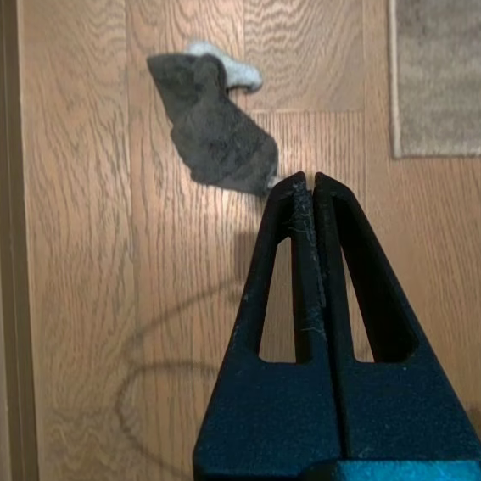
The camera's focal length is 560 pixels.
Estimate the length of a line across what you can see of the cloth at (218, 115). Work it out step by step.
True span ≈ 16.5 cm
Opposite edges: (194, 41), (244, 192)
Span in the image = √((244 - 194)² + (192 - 41)²) = 159 px
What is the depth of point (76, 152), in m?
0.60
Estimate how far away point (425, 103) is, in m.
0.59
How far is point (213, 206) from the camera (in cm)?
60.5
